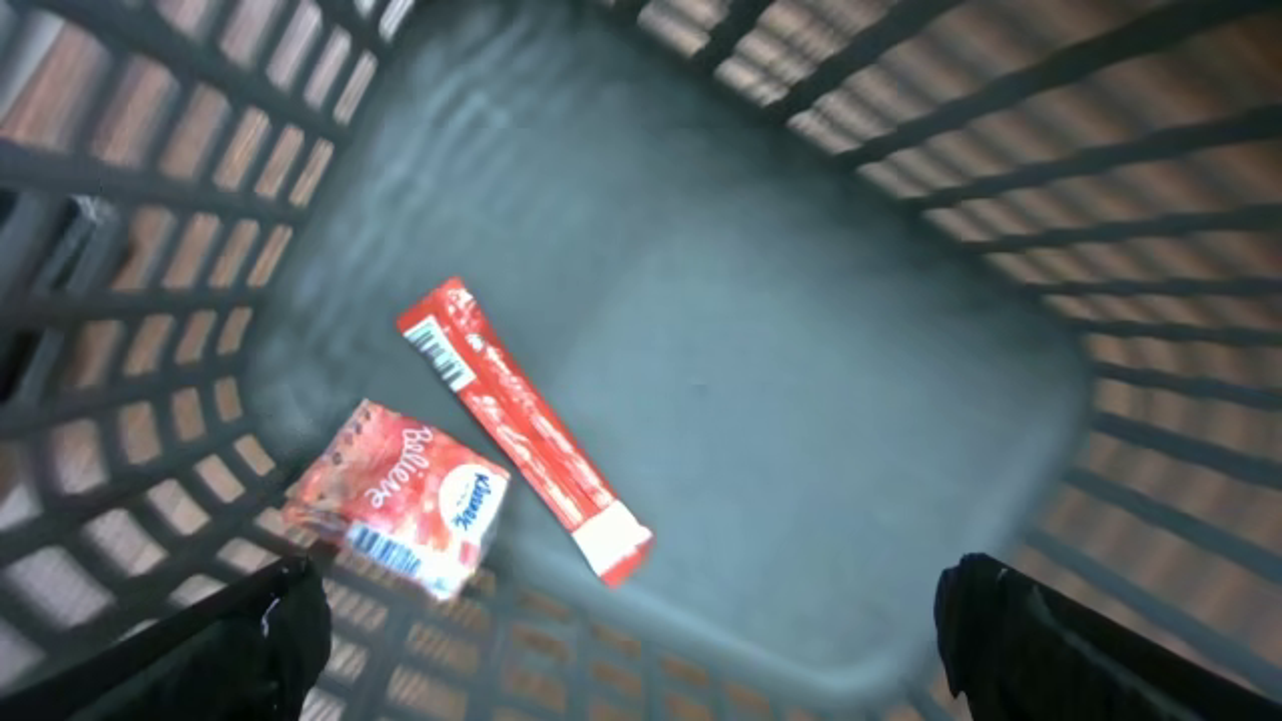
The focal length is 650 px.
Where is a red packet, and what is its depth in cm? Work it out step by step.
Position in the image: (447, 329)
Opposite edges: (425, 299), (630, 571)
Size in pixels = sqrt((630 - 425)**2 + (571 - 299)**2) = 341 px
Real size ~ 15.6 cm
Depth = focal length * real size / size in pixels = 650 * 15.6 / 341 = 29.7 cm
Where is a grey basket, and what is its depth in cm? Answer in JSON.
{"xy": [892, 329], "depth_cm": 31.1}
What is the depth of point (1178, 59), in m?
0.159
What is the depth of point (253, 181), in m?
0.211
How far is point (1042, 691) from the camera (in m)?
0.077
